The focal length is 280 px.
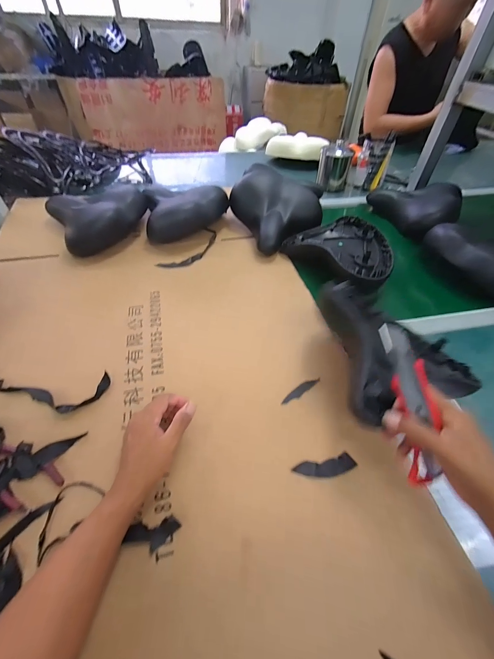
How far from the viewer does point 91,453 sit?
1.194 ft

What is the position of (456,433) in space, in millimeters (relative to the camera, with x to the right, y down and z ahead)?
(200, 99, 265)

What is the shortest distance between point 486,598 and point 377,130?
4.794 feet

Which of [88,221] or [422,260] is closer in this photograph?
[88,221]

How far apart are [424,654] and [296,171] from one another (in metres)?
1.34

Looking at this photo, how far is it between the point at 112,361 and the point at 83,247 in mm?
342

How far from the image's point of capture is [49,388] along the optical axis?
411 mm

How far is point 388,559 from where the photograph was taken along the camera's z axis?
325 millimetres

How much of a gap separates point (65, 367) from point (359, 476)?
1.494 ft

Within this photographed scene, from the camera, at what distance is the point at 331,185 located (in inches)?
38.92

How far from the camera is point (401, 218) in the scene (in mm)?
796

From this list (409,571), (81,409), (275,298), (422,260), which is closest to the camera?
(409,571)

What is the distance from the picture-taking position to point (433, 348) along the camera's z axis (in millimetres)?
425

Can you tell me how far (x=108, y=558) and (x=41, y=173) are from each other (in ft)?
3.52

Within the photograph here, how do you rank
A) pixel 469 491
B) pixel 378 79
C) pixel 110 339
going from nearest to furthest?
pixel 469 491 → pixel 110 339 → pixel 378 79

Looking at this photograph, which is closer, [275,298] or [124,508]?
[124,508]

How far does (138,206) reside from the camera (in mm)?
705

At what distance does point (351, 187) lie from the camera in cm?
102.0

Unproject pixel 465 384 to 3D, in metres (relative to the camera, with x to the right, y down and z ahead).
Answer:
(0.305, 0.077, 0.388)

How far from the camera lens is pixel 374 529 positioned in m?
0.34

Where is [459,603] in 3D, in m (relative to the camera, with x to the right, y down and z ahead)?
(0.224, 0.287, 0.293)

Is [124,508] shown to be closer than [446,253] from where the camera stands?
Yes

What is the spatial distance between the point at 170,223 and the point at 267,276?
272mm
